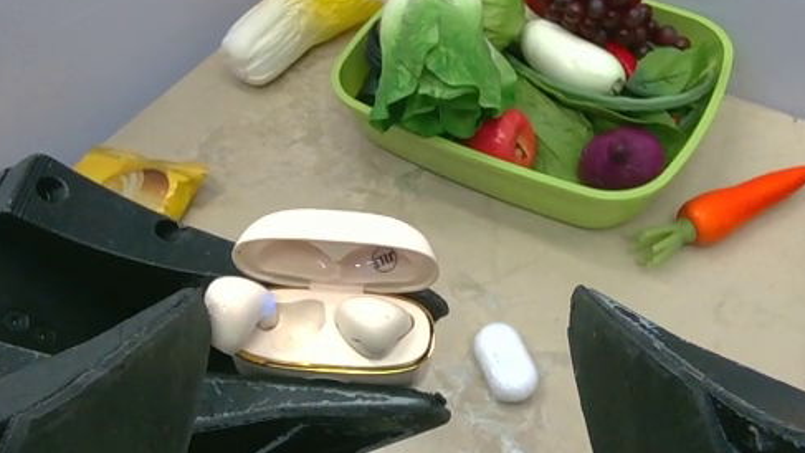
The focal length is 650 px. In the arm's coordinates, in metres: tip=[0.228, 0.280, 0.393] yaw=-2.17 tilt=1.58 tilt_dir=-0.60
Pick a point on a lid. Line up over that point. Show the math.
Lid: pixel (369, 252)
Going straight down, the gripper lands at: (396, 335)
Error right in the picture ~ -0.006 m
Error up in the picture ~ 0.019 m
Picture right, in the arm's axes = (cos(yaw), sin(yaw)) = (cos(-2.17), sin(-2.17)) = (-0.564, -0.826)
Picture up, in the arm's axes = (-sin(yaw), cos(yaw)) = (0.826, -0.564)
Move = error right * picture right + error up * picture up = -0.006 * (-0.564, -0.826) + 0.019 * (0.826, -0.564) = (0.019, -0.006) m
Target = tip + move = (0.228, 0.280) + (0.019, -0.006) = (0.247, 0.274) m
Distance to move = sqrt(0.019**2 + (-0.006)**2) = 0.01992 m
Lined up to begin with (within 0.02 m)? 0.01992 < 0.02, so yes
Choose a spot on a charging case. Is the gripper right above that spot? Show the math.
Charging case: pixel (318, 257)
Going straight down, the gripper lands at: (396, 335)
Error right in the picture ~ -0.019 m
Error up in the picture ~ 0.021 m
Picture right, in the arm's axes = (cos(yaw), sin(yaw)) = (cos(-2.17), sin(-2.17)) = (-0.564, -0.826)
Picture up, in the arm's axes = (-sin(yaw), cos(yaw)) = (0.826, -0.564)
Move = error right * picture right + error up * picture up = -0.019 * (-0.564, -0.826) + 0.021 * (0.826, -0.564) = (0.028, 0.004) m
Target = tip + move = (0.228, 0.280) + (0.028, 0.004) = (0.256, 0.284) m
Distance to move = sqrt(0.028**2 + 0.004**2) = 0.028 m
Lined up (within 0.02 m)? 0.028 >= 0.02, so no
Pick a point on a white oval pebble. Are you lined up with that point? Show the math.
White oval pebble: pixel (504, 359)
Going straight down, the gripper lands at: (396, 335)
Error right in the picture ~ 0.046 m
Error up in the picture ~ 0.168 m (measured parallel to the ground, though from here the point appears below the landing spot)
Picture right, in the arm's axes = (cos(yaw), sin(yaw)) = (cos(-2.17), sin(-2.17)) = (-0.564, -0.826)
Picture up, in the arm's axes = (-sin(yaw), cos(yaw)) = (0.826, -0.564)
Move = error right * picture right + error up * picture up = 0.046 * (-0.564, -0.826) + 0.168 * (0.826, -0.564) = (0.113, -0.133) m
Target = tip + move = (0.228, 0.280) + (0.113, -0.133) = (0.341, 0.147) m
Distance to move = sqrt(0.113**2 + (-0.133)**2) = 0.175 m
Lined up (within 0.02 m)? 0.175 >= 0.02, so no
